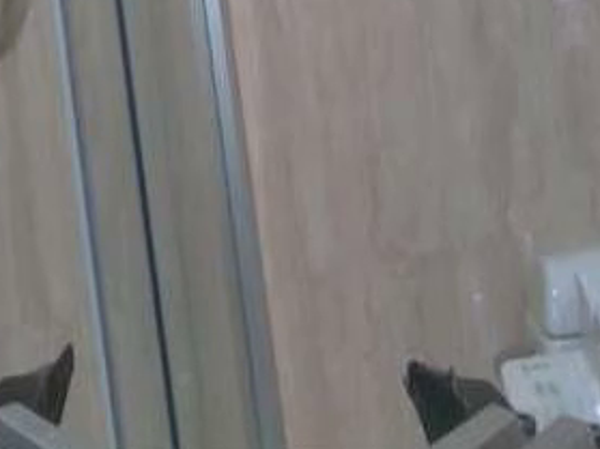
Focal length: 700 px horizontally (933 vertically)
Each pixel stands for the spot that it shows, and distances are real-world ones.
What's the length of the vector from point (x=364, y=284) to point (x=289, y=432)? It comes to 19.6 centimetres.
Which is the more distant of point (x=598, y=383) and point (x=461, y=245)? Point (x=461, y=245) is farther.
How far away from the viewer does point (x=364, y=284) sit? Maybe 103.9 centimetres.
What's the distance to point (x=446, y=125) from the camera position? It's 103.0 centimetres away.
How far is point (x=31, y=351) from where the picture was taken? Point (x=31, y=351) sits about 111.1 centimetres away.
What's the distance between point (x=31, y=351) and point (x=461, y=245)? 68.1 centimetres
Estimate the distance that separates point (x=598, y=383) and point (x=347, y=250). About 38.4 centimetres.
